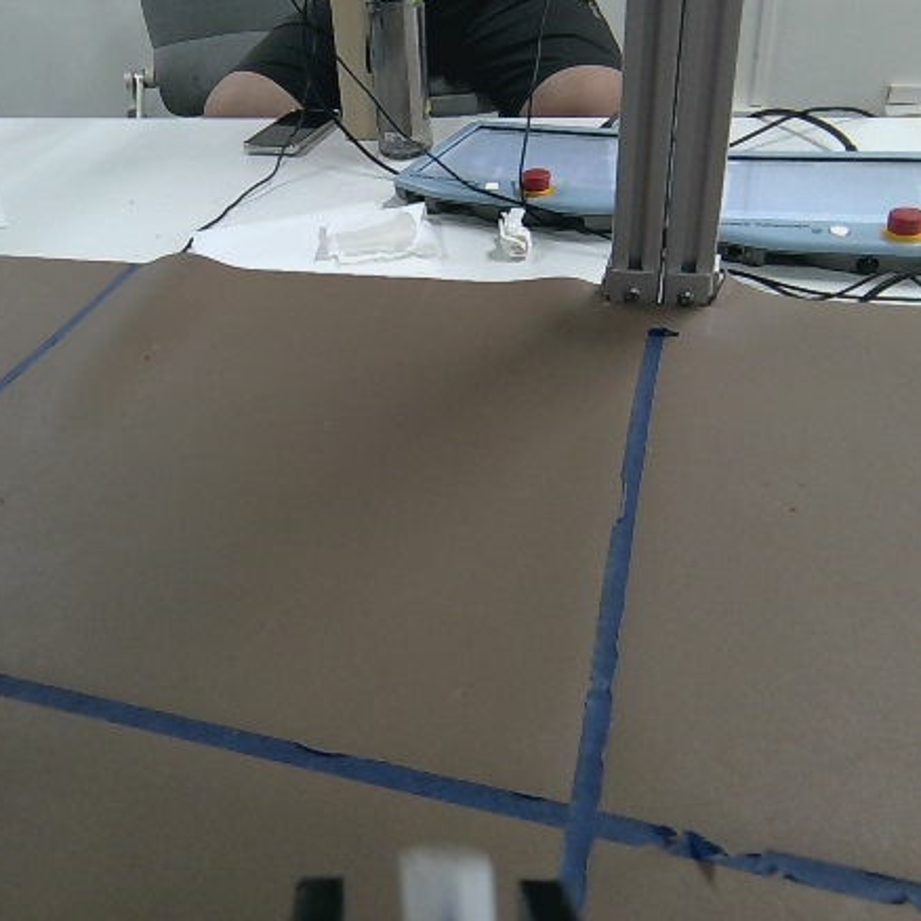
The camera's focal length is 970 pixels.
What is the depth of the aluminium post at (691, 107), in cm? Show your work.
Actual span ≈ 5.9 cm
Endpoints: (623, 102), (732, 111)
Span in the image = √((732 − 623)² + (111 − 102)²) = 109 px
Depth = focal length × actual span / span in the image = 970 × 5.9 / 109 = 52.5 cm
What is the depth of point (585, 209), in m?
0.956
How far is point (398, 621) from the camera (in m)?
0.422
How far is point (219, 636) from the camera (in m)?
0.427
